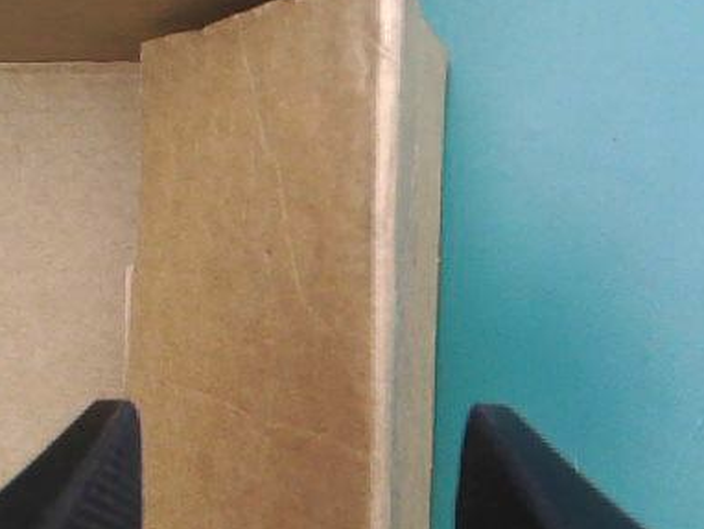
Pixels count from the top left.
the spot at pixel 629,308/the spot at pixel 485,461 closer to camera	the spot at pixel 485,461
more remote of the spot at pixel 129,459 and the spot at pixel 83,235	the spot at pixel 83,235
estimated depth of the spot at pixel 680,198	257 mm
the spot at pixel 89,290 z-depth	287 mm
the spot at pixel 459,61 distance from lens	268 mm
